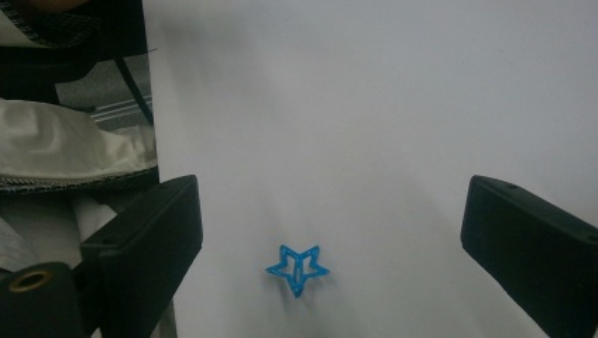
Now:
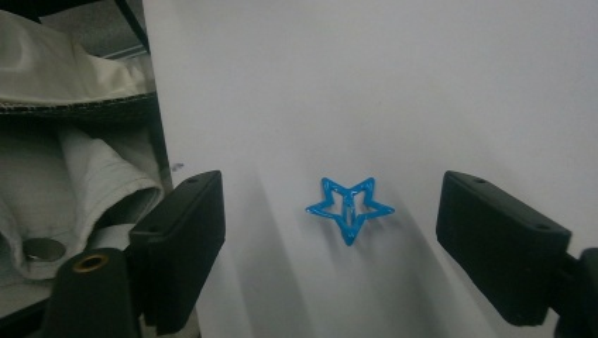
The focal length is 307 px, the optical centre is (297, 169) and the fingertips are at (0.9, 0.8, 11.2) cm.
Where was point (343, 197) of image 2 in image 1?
[295, 260]
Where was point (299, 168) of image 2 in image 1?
[264, 237]
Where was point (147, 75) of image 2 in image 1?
[147, 146]
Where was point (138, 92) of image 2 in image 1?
[140, 163]
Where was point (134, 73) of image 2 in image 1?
[137, 146]
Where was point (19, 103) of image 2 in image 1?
[48, 180]
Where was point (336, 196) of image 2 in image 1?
[290, 259]
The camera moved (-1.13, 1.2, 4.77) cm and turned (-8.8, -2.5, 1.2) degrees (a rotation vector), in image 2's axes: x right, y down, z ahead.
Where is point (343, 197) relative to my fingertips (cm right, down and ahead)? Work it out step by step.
In image 1: (295, 260)
Lens distortion: small
With the camera's turn undone = (295, 260) rotated by (8.8, 2.5, -1.2) degrees = (310, 210)
Disparity in x = 310 - 343 = -33 px
Pixels from centre = 310 - 297 = 13 px
Depth = (focal length × move right - pixels from centre × move ahead) / disparity = (307 × (-1.13) - 13 × 4.77) / (-33) = (-346.91 - 62.01) / (-33) = -408.92 / (-33) = 12.4 cm
Right of the camera = (x - centre x) × depth / focal length = (343 - 297) × 12.4 / 307 = 1.9 cm
Down from the camera = (y - centre y) × depth / focal length = (197 - 169) × 12.4 / 307 = 1.1 cm
From the fingertips = (right, down, depth) - fingertips = (1.9, 1.1, 12.4) - (0.9, 0.8, 11.2) = (1.0, 0.3, 1.2) cm
Between the fingers? maybe
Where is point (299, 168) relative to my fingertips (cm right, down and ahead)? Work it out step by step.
In image 1: (264, 237)
Lens distortion: small
With the camera's turn undone = (264, 237) rotated by (8.8, 2.5, -1.2) degrees = (279, 189)
Disparity in y = 189 - 168 = 21 px
Pixels from centre = 189 - 169 = 20 px
Depth = (focal length × move down - pixels from centre × move ahead) / disparity = (307 × 1.2 - 20 × 4.77) / 21 = (368.4 - 95.4) / 21 = 273 / 21 = 13.0 cm
Right of the camera = (x - centre x) × depth / focal length = (299 - 297) × 13.0 / 307 = 0.1 cm
Down from the camera = (y - centre y) × depth / focal length = (168 - 169) × 13.0 / 307 = 0.0 cm
From the fingertips = (right, down, depth) - fingertips = (0.1, 0.0, 13.0) - (0.9, 0.8, 11.2) = (-0.8, -0.8, 1.8) cm
Between the fingers? no
